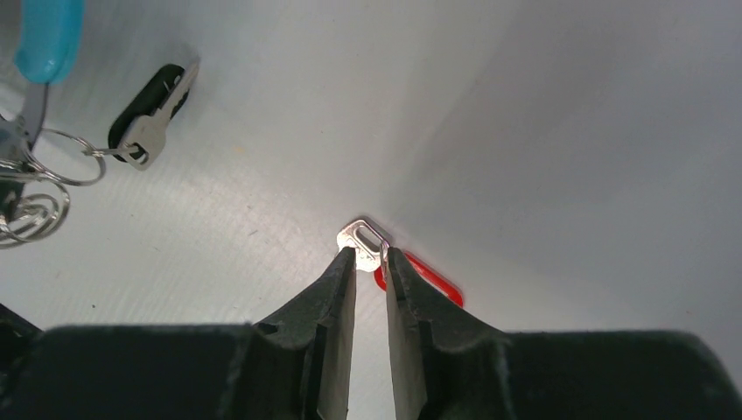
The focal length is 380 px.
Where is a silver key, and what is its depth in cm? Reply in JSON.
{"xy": [145, 133], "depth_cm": 15.3}
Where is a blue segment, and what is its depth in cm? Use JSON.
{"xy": [50, 17], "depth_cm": 10.5}
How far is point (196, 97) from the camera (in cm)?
17.5
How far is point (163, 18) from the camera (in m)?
0.17
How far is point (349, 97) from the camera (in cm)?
16.8
